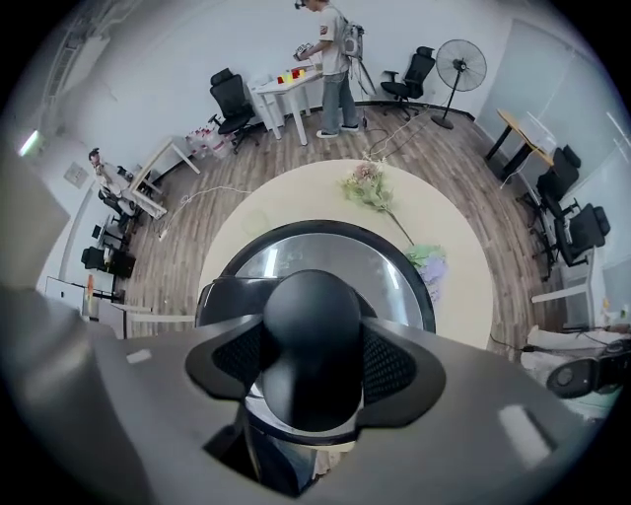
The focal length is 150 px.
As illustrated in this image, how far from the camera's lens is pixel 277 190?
553 mm

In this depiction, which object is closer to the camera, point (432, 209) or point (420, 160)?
point (432, 209)

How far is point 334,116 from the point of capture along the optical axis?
147.3 cm

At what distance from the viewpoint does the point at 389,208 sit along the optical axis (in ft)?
1.44

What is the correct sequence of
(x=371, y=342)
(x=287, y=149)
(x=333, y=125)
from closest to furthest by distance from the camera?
1. (x=371, y=342)
2. (x=333, y=125)
3. (x=287, y=149)

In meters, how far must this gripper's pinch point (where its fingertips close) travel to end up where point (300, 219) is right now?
0.41

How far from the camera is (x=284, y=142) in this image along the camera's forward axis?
1895 millimetres

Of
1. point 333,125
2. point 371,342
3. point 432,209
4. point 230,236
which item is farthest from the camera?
point 333,125

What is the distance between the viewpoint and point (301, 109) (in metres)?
2.03

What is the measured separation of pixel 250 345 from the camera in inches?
3.36

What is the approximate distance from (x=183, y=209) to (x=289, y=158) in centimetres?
185.1

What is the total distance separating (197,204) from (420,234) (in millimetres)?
2579

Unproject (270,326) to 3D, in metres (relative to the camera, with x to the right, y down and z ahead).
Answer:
(-0.028, 0.051, 0.087)

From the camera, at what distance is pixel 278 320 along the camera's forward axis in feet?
0.28

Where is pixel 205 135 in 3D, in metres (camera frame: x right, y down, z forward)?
(-1.756, -1.790, 1.726)

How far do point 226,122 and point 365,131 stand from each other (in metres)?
2.11

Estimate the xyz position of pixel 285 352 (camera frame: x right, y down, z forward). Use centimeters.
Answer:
(-1.9, 6.9, 8.4)

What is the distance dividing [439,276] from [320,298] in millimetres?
343

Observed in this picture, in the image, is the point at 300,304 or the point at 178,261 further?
the point at 178,261

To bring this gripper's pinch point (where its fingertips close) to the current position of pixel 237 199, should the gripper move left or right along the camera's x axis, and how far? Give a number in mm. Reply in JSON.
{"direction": "left", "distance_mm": 951}

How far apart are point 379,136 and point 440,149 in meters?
0.85

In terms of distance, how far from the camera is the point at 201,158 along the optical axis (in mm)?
2362

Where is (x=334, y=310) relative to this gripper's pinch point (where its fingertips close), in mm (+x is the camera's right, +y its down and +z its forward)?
(19, -15, -21)

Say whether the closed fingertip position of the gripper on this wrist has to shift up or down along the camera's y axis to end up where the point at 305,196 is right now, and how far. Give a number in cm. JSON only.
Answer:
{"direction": "up", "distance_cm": 23.4}

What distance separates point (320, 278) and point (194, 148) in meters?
3.70

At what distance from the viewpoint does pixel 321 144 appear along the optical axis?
1.72 meters

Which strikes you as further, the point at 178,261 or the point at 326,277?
the point at 178,261
